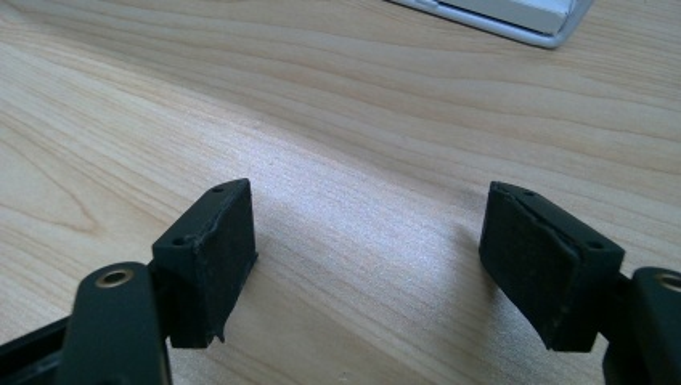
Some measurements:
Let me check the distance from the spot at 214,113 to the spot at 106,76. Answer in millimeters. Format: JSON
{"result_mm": 51}
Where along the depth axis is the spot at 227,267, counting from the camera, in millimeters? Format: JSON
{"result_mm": 75}
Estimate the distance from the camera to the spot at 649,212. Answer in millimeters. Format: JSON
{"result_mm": 111}
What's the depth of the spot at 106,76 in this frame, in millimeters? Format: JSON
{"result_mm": 139}
